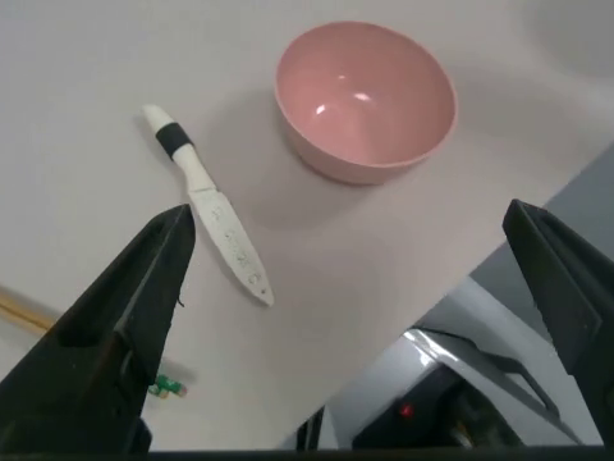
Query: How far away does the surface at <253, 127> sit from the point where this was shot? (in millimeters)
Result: That's 376 mm.
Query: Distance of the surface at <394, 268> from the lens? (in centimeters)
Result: 33.1 cm, roughly.
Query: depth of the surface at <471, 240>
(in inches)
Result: It's 13.8 in away.
